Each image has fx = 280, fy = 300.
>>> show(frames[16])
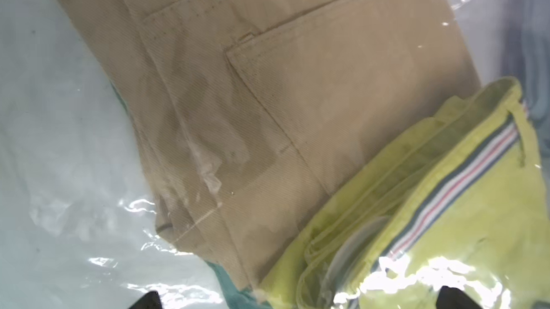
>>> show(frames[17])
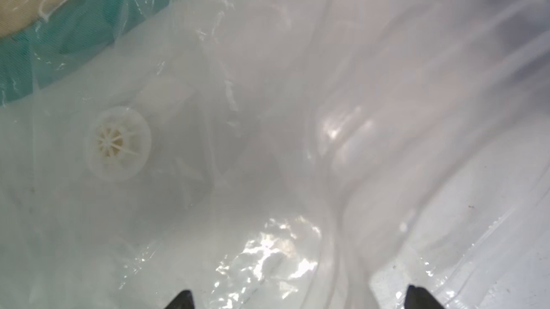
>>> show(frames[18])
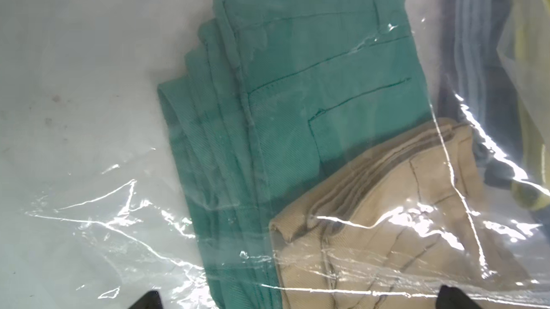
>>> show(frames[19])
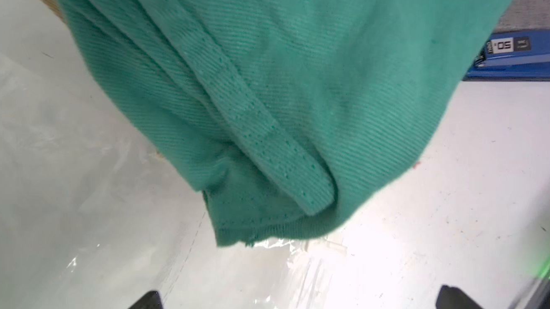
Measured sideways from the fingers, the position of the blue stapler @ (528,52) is 0.211 meters to the right.
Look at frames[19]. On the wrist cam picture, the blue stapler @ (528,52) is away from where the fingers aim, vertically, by 0.041 meters up.
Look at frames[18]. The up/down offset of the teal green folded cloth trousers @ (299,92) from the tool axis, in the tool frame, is 0.023 meters up.
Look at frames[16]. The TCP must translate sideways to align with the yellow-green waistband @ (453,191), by 0.093 meters to the right.
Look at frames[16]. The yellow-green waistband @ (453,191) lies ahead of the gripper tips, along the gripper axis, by 0.082 meters.
